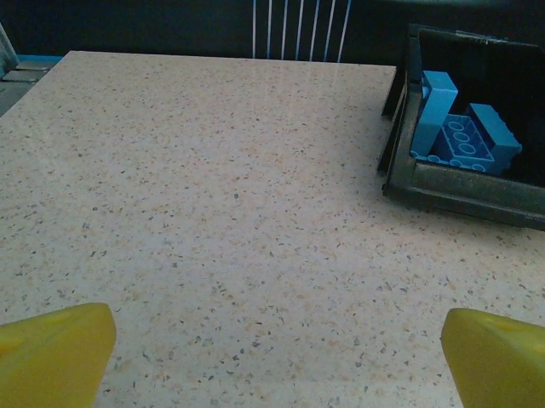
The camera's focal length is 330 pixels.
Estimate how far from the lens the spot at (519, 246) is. approximately 22.8 cm
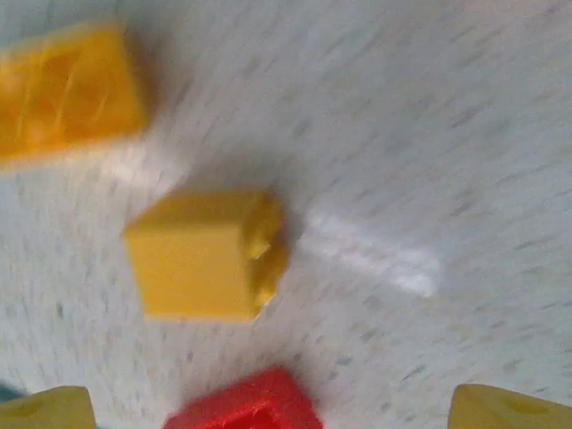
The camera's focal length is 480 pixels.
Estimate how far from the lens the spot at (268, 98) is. approximately 14.8 cm
